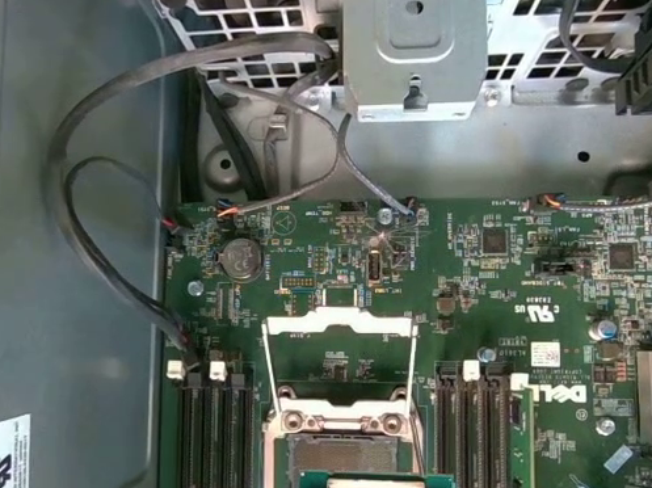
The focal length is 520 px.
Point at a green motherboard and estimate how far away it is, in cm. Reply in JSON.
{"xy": [558, 302], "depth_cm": 24.4}
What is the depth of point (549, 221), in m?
0.248
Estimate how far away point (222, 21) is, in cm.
21.7
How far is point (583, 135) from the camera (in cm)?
26.4
